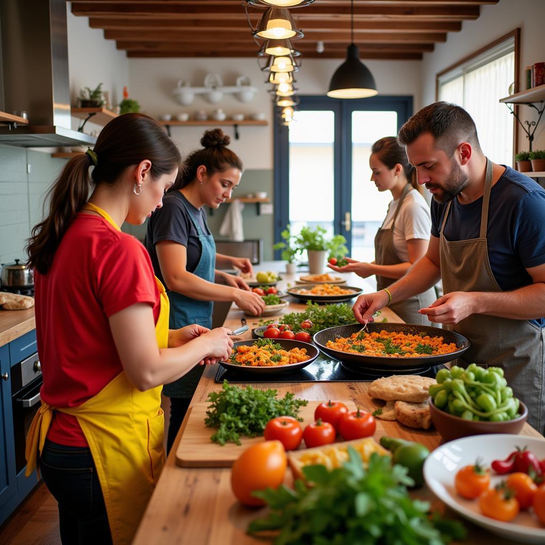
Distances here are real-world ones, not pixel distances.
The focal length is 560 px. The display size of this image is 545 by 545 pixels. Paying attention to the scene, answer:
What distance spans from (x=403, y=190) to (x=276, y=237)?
3.92 meters

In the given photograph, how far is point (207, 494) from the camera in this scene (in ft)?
3.65

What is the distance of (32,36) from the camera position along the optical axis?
358 centimetres

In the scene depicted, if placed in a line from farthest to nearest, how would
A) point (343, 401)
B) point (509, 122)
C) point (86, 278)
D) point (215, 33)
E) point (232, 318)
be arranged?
point (215, 33) → point (509, 122) → point (232, 318) → point (343, 401) → point (86, 278)

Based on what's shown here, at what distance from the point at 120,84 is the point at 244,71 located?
1.48 meters

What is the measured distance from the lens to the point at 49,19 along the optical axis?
353cm

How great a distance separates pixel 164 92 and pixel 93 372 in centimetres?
605

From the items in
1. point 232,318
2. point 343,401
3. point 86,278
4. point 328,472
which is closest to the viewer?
point 328,472

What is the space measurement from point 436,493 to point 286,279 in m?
3.37

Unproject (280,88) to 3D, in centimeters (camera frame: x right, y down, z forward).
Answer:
(5, -127, 387)

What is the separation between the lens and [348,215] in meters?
7.19

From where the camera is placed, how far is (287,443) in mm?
1214

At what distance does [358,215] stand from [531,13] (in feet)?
11.0

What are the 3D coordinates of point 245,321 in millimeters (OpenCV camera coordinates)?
(-129, 236, 2701)

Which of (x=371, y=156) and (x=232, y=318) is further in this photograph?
(x=371, y=156)

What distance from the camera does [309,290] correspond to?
3.32 meters

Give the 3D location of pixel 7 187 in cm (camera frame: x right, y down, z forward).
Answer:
(-176, -57, 373)

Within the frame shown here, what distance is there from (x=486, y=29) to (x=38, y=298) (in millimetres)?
4919

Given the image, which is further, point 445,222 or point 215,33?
point 215,33

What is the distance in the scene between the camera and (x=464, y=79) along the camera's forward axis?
5.68 metres

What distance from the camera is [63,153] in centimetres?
448

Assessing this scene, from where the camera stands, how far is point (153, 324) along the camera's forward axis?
4.20ft
